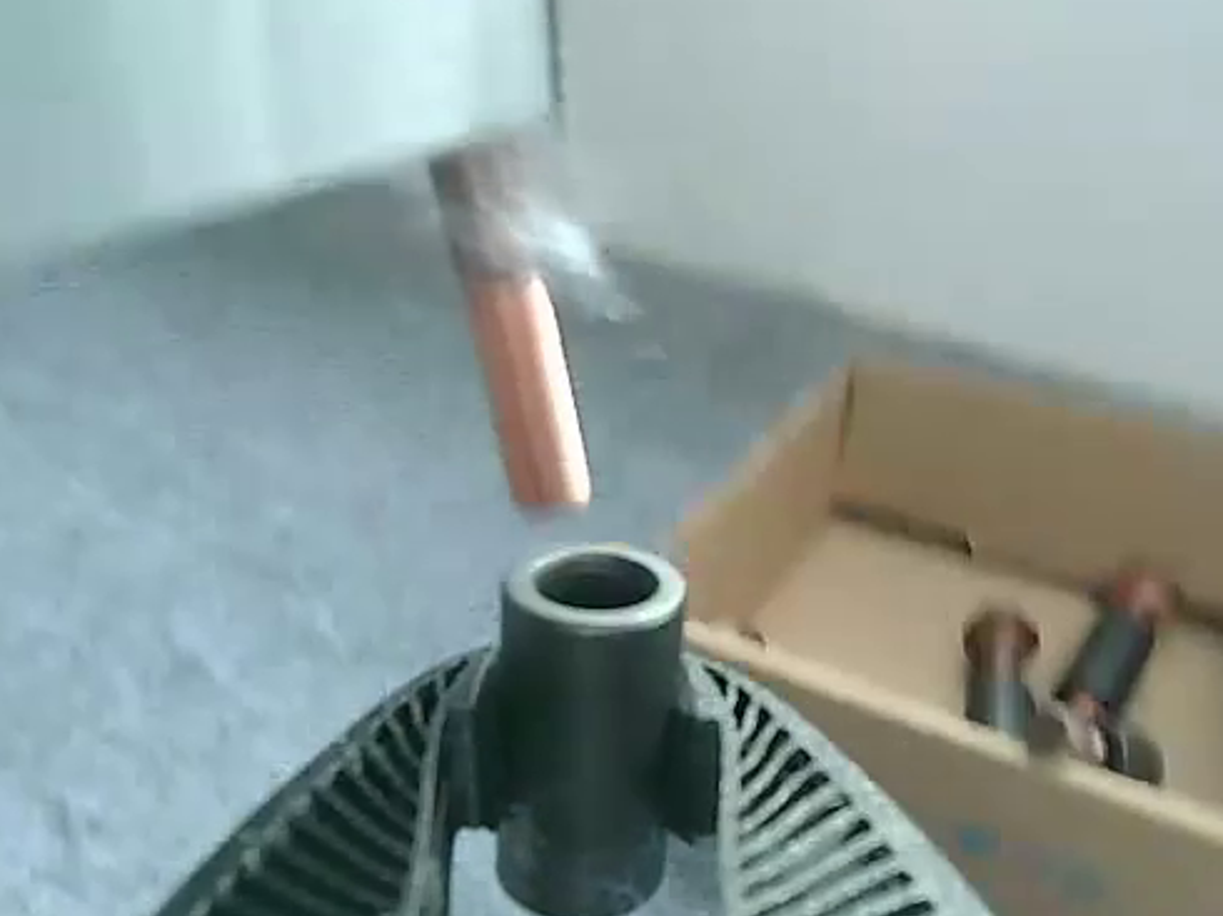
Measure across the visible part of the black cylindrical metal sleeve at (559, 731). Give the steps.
True size ≈ 1.6 cm
Edge pixels: (501, 730), (663, 735)
Size in the image = sqrt((663 - 501)^2 + (735 - 730)^2) = 162 px
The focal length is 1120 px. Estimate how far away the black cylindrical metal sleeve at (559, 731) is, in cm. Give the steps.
Distance from the camera = focal length * true size / size in the image = 1120 * 1.6 / 162 = 11.1 cm
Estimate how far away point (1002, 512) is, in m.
0.355
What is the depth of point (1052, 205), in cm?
46.1
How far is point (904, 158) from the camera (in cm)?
49.3
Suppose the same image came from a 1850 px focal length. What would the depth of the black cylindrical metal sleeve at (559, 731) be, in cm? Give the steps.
Distance from the camera = focal length * true size / size in the image = 1850 * 1.6 / 162 = 18.3 cm
